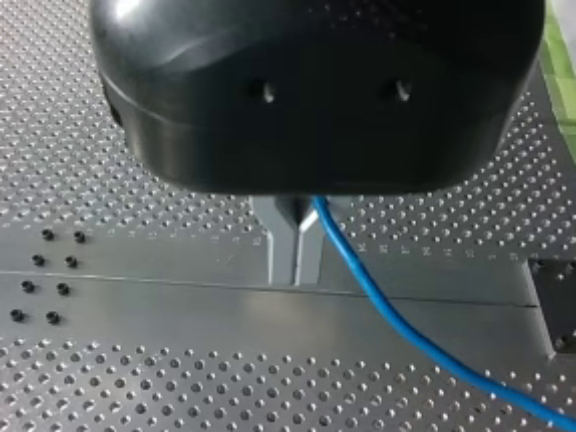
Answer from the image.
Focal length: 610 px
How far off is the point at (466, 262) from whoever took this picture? 22.7 inches
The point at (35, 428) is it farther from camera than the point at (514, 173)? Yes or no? no
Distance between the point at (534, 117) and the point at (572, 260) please 8.5 inches
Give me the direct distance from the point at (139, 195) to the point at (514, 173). 15.4 inches
